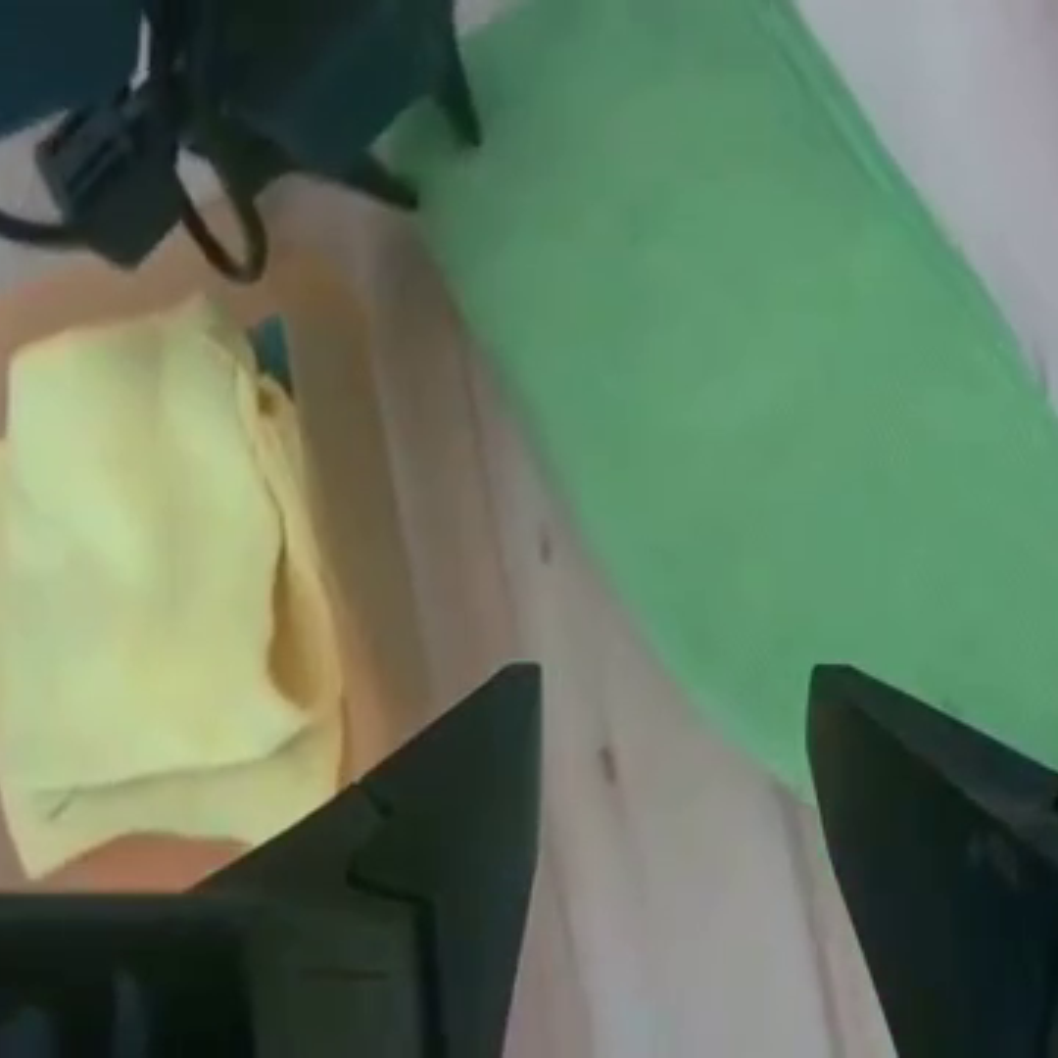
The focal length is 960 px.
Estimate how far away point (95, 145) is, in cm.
26.0
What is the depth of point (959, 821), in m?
0.071
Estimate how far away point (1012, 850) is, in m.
0.064
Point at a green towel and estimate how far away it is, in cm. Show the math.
Position in the image: (847, 509)
Edge pixels: (657, 646), (1031, 381)
Span in pixels = √((1031 − 657)² + (646 − 381)²) = 458 px
Physical span ≈ 14.4 cm
Distance = focal length × physical span ÷ span in pixels = 960 × 14.4 ÷ 458 = 30.2 cm
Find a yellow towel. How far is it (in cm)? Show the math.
Position in the image: (154, 645)
Edge pixels: (97, 327), (187, 836)
Span in pixels = √((187 − 97)² + (836 − 327)²) = 517 px
Physical span ≈ 17.6 cm
Distance = focal length × physical span ÷ span in pixels = 960 × 17.6 ÷ 517 = 32.7 cm
